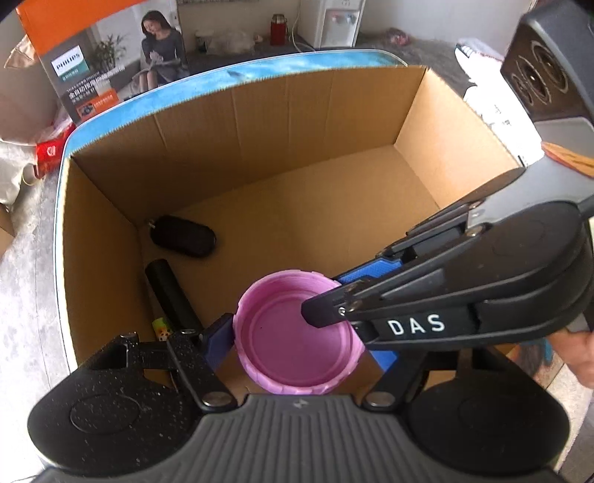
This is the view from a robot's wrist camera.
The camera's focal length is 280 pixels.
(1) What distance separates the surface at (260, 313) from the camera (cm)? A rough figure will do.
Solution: 15 cm from the camera.
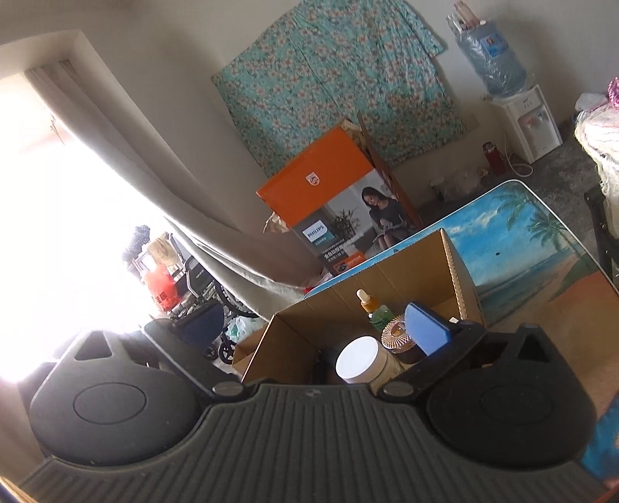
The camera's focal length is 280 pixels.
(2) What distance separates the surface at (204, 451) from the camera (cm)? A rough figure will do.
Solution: 4 cm from the camera.
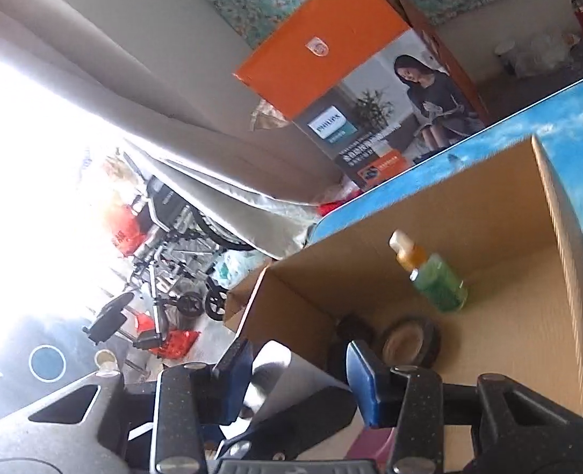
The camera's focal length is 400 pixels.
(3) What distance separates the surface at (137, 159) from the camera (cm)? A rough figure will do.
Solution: 153 cm from the camera.
